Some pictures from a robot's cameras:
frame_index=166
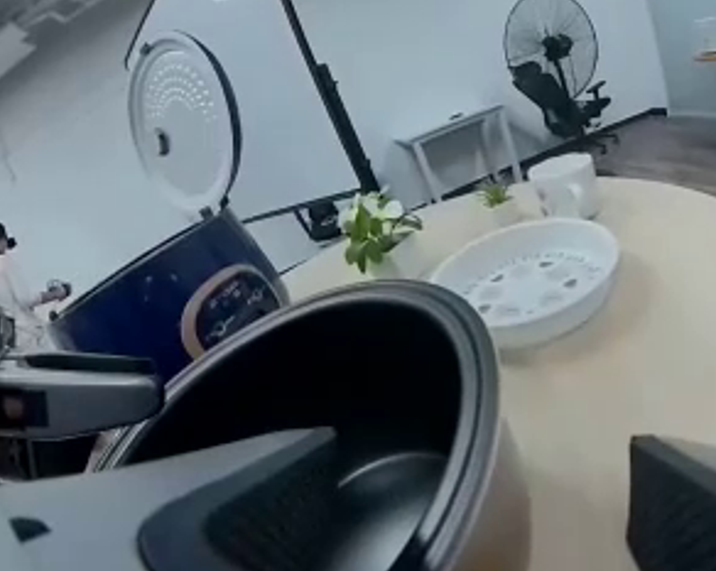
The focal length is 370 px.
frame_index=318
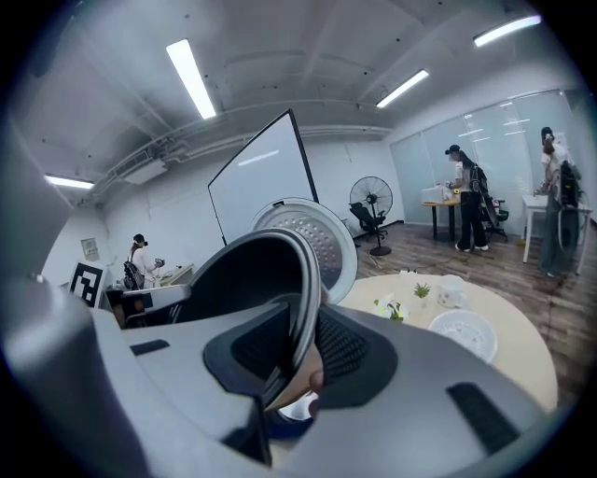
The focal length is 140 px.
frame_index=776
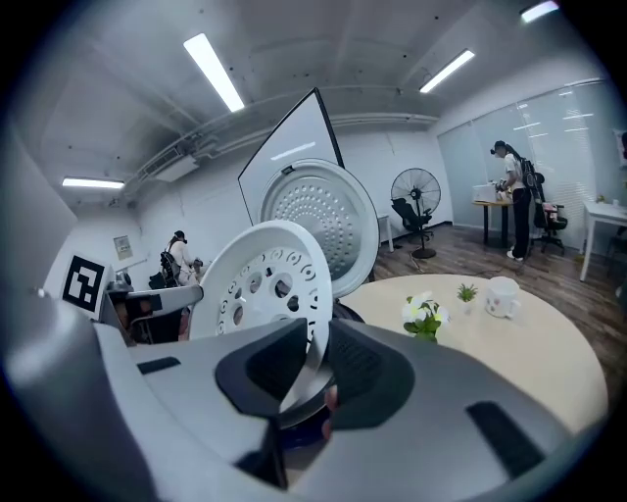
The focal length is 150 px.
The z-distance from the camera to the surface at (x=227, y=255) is 0.18 m.
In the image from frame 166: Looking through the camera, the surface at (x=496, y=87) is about 2.98 m away.
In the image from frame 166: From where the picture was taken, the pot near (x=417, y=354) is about 0.15 m away.
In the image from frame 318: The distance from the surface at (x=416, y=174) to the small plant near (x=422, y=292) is 3.95 m.
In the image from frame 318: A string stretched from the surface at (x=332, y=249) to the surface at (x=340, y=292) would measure 0.09 m.
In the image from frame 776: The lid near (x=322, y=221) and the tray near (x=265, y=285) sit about 0.15 m from each other.
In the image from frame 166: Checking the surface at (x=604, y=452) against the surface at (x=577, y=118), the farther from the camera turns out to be the surface at (x=577, y=118).
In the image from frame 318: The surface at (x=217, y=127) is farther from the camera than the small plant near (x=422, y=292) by 1.80 m.
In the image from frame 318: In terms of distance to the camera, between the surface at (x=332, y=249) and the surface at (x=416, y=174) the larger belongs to the surface at (x=416, y=174).
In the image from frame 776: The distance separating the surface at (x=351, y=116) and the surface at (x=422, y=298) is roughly 3.24 m.
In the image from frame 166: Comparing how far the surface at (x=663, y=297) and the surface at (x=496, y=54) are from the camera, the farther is the surface at (x=496, y=54).
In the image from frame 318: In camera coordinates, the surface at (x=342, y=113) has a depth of 2.86 m.
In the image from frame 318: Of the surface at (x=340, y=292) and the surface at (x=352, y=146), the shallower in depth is the surface at (x=340, y=292).
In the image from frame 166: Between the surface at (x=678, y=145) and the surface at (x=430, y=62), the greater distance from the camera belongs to the surface at (x=430, y=62).
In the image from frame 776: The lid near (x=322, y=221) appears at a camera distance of 0.25 m.
